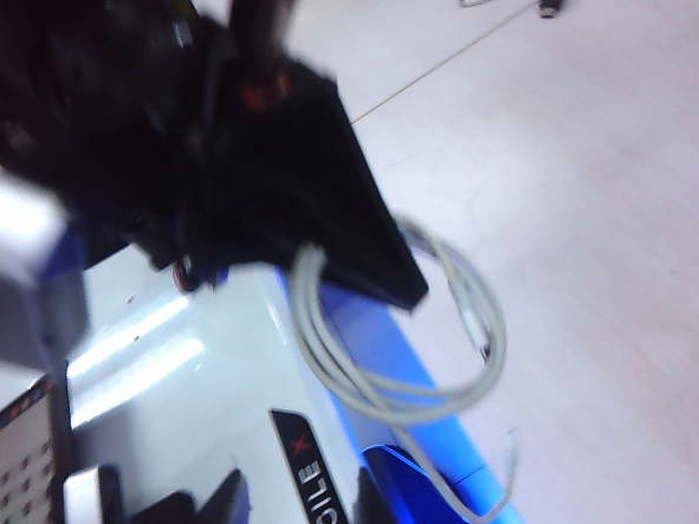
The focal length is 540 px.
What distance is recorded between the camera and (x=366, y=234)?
0.178 metres

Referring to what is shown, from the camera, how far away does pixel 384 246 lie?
0.178 metres

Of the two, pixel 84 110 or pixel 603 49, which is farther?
pixel 603 49

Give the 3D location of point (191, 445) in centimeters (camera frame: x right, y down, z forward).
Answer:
(-12.7, 14.7, 43.4)

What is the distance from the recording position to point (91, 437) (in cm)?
47.5

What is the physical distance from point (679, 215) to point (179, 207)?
0.358 metres

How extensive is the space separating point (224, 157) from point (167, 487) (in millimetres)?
350

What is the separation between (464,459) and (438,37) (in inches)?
17.67

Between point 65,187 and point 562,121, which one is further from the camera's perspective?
point 562,121

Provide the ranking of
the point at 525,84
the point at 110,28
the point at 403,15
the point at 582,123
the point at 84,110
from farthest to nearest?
the point at 403,15 > the point at 525,84 > the point at 582,123 > the point at 110,28 > the point at 84,110

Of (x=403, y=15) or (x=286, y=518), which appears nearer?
(x=286, y=518)

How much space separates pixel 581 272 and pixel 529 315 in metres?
0.049

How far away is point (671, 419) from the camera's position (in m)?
0.319

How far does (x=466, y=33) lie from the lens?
0.578 metres

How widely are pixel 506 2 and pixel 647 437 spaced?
1.520 feet

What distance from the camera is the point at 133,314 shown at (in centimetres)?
53.9

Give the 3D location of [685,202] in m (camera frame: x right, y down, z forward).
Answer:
(0.242, -0.043, 0.387)

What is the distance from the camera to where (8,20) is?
17.5 cm

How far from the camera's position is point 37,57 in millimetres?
181

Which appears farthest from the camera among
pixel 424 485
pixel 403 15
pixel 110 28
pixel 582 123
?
pixel 403 15

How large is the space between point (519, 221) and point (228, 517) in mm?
388

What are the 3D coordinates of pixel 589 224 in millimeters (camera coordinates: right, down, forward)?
(181, -29, 406)

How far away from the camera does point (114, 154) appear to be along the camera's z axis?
15.9cm
